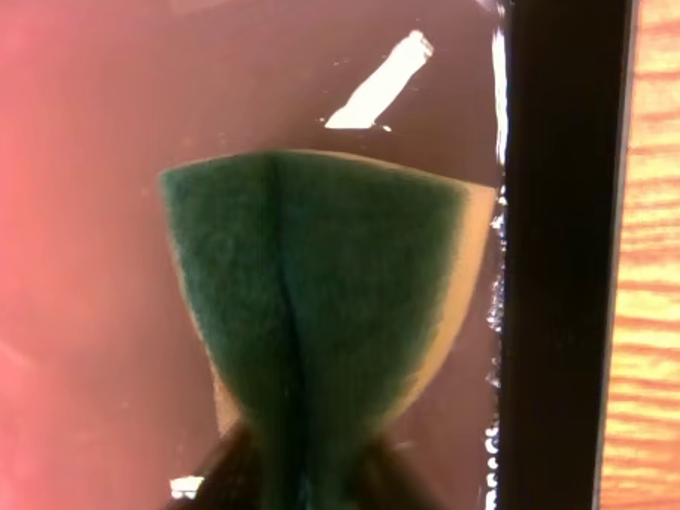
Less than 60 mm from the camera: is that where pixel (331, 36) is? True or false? False
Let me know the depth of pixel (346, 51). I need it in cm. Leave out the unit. 12.3
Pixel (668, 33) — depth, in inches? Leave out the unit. 5.0
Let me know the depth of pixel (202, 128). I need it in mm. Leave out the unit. 125
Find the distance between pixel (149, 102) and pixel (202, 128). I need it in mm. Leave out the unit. 15
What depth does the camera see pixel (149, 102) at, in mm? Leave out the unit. 124
